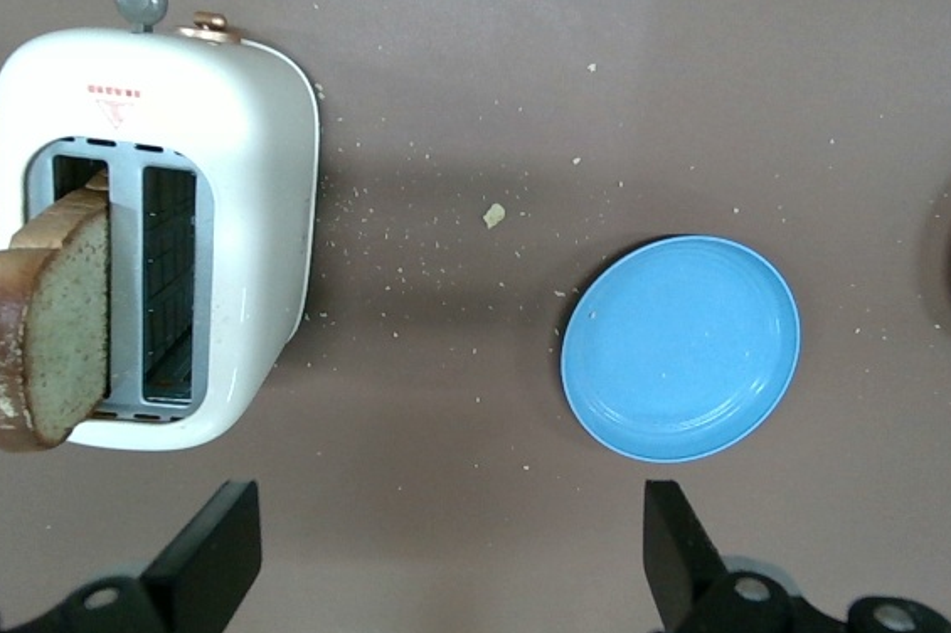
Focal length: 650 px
Q: Is the width of the blue plate above 0.3 meters? Yes or no?
A: no
